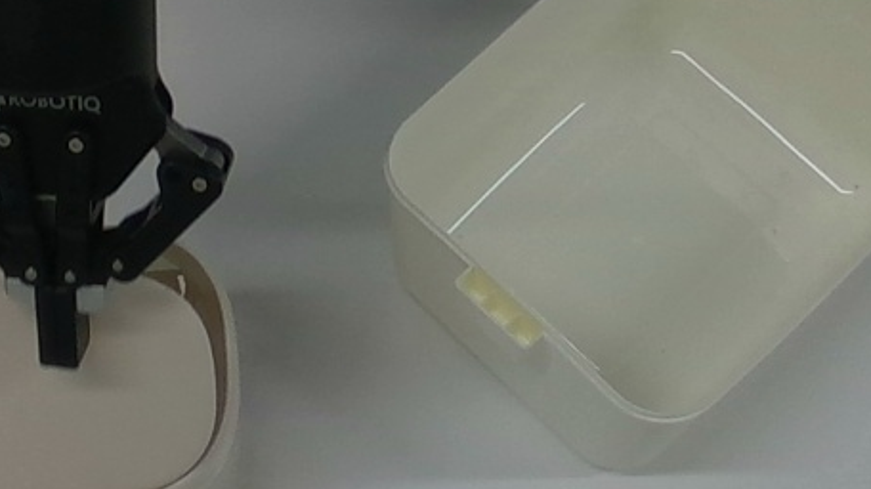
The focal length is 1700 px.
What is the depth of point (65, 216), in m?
0.597
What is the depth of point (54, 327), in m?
0.631
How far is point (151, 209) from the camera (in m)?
0.606
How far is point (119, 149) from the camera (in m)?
0.588
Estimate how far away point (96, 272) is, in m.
0.619
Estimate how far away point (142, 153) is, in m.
0.589
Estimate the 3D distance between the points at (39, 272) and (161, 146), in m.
0.069
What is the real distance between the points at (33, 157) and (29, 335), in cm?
7.9
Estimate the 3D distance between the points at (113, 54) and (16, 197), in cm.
7.3
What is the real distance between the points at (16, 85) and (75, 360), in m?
0.131
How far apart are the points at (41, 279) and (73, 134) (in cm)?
6.6
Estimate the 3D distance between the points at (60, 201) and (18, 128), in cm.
2.9
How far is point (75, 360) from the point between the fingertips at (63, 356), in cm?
1.3
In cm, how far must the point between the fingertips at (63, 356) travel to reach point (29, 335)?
1.8
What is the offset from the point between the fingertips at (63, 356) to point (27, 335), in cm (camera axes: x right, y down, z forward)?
-1.2, -0.9, -1.1
